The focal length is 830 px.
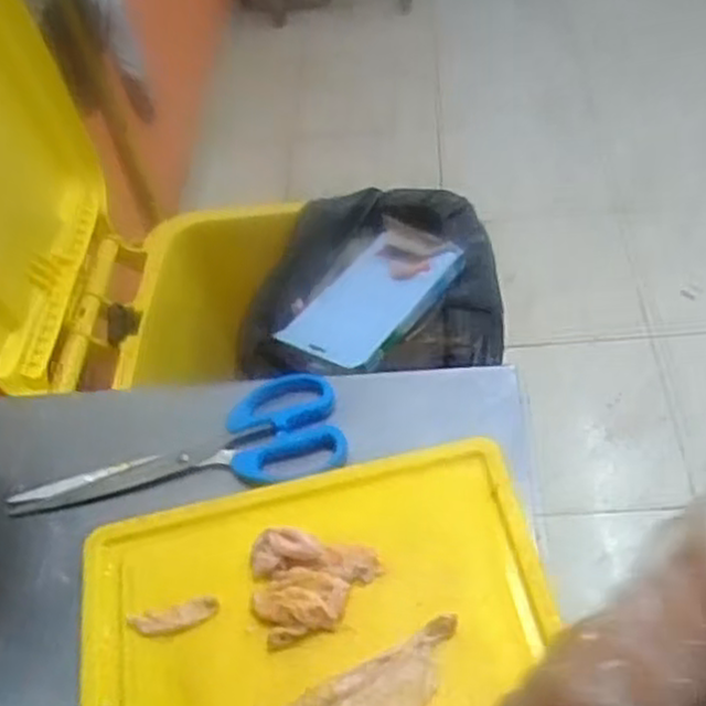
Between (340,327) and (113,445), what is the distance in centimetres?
41.0

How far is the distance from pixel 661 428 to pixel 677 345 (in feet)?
0.584

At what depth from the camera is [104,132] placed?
1.244 m

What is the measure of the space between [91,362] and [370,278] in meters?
0.328

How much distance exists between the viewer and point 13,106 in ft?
3.094

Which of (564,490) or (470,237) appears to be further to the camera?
(564,490)

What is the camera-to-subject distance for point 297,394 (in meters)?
0.544

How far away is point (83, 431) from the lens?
1.781 feet

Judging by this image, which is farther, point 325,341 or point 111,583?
point 325,341

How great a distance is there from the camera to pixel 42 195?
0.982 m

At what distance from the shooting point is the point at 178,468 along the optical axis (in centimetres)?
52.1

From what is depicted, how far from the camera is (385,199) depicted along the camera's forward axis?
1024 millimetres

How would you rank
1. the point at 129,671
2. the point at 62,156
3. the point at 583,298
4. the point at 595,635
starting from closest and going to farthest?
1. the point at 595,635
2. the point at 129,671
3. the point at 62,156
4. the point at 583,298

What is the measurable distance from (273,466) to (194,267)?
1.766ft

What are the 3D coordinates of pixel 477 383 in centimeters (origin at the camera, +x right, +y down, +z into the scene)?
(8.2, 2.0, 54.1)

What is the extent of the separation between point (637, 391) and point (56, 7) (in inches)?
42.85

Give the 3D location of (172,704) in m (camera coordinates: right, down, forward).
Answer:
(-0.089, 0.175, 0.412)

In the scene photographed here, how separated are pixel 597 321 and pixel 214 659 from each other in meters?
1.735

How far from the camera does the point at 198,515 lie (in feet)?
1.585

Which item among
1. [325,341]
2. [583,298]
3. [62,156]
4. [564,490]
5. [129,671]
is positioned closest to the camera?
[129,671]

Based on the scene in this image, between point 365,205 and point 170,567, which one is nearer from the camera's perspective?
point 170,567

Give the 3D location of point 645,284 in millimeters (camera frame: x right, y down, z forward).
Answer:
(703, -165, 1971)

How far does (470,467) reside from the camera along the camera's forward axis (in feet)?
1.603
